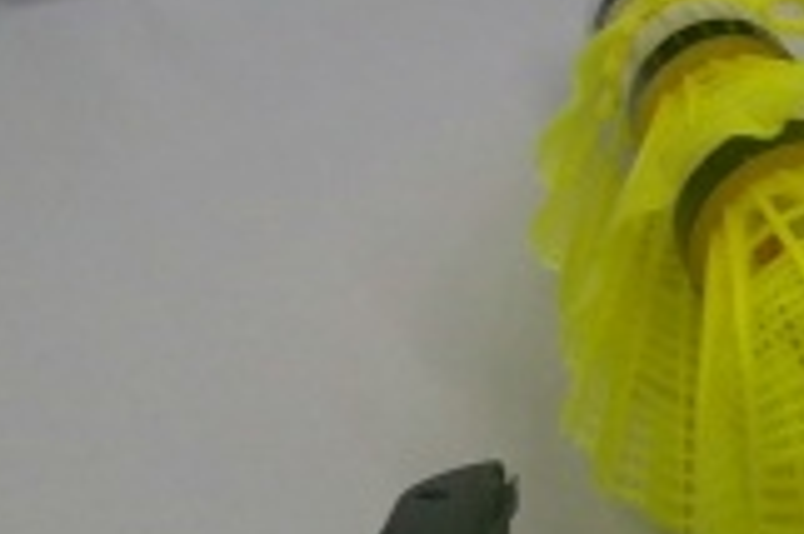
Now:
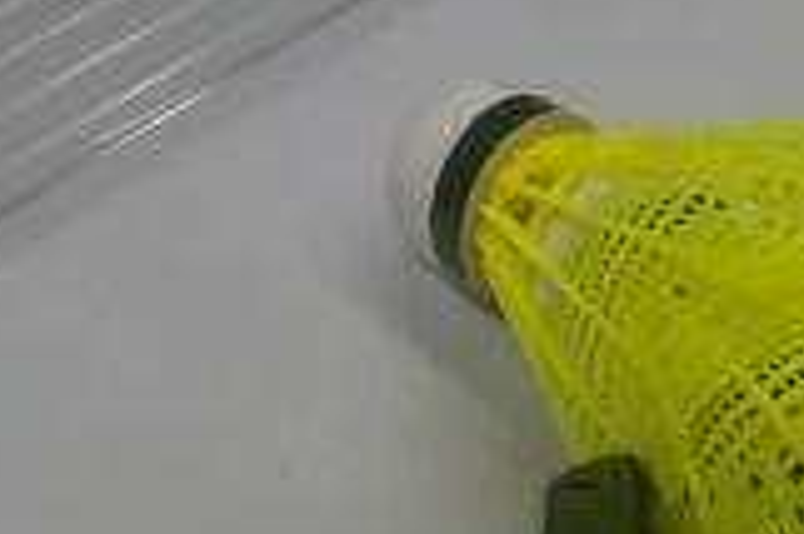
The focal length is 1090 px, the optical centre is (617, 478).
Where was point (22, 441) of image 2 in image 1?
[388, 3]
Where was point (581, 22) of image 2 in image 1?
out of view
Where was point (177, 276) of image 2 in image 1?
out of view
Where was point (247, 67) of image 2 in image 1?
out of view
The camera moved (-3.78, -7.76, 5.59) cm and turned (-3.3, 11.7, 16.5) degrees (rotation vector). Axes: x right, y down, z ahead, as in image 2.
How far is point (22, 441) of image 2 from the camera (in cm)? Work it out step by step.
Match in image 1: (388, 3)
Lens distortion: small
Corrected for the turn = (388, 3) rotated by (3.3, -11.7, -16.5) degrees = (-19, 13)
Parallax in y = 13 - 441 = -428 px
Pixels from centre = 13 - 478 = -465 px
Depth = (focal length · move down - pixels from centre · move ahead) / parallax = (1090 · (-7.76) - (-465) · 5.59) / (-428) = (-8458.4 - (-2599.35)) / (-428) = -5859.05 / (-428) = 13.7 cm
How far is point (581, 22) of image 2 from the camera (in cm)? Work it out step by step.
Match in image 1: out of view, so can't triangulate
Depth by eye ≈ 18.8 cm
